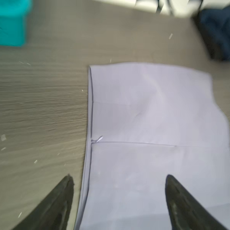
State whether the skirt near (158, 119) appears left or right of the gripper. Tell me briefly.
Easy: right.

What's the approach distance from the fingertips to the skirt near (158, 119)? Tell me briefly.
22.3 cm ahead.

